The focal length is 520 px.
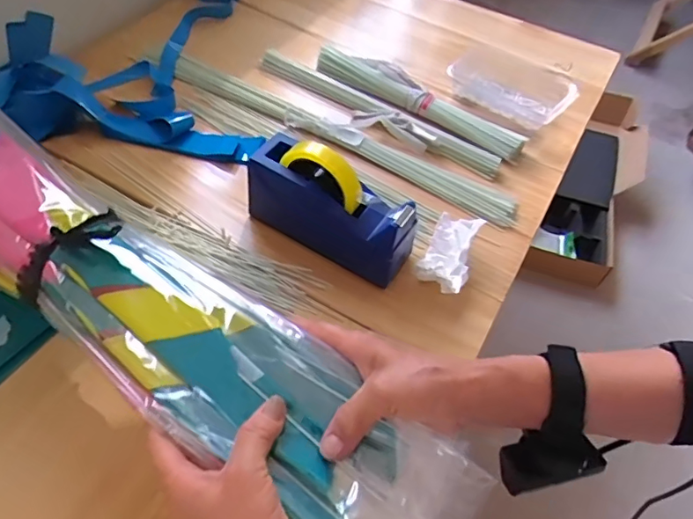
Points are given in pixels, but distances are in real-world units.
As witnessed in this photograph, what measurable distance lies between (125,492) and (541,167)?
67.1cm

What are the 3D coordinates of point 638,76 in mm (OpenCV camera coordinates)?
(972, -610, 1778)

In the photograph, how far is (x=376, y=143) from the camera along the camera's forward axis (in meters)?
0.766

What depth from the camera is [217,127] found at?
2.507 feet

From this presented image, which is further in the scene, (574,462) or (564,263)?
(564,263)

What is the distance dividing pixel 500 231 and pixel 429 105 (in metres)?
0.243

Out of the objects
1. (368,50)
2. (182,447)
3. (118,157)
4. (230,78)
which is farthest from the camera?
(368,50)

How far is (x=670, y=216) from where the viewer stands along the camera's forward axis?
1.356 meters

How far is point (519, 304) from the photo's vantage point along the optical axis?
1282 millimetres

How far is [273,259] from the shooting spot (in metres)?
0.617

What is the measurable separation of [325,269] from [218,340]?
0.766 ft

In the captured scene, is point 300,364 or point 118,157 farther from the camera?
point 118,157

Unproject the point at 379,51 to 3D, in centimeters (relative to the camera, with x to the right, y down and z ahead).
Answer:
(5.9, -37.3, 93.1)

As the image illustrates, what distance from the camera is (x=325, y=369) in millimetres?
397

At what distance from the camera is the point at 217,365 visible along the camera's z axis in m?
0.388

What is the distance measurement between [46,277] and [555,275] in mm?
1112

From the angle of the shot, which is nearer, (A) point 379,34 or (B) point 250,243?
(B) point 250,243

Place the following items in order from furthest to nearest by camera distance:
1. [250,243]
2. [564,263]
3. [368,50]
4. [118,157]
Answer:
[564,263] → [368,50] → [118,157] → [250,243]

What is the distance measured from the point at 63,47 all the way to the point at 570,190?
120.5 cm

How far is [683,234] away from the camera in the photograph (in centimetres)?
134.8

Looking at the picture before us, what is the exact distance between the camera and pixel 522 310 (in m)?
1.284

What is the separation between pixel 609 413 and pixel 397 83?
1.981 feet

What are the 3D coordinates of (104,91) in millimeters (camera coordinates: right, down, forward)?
(-374, -260, 782)
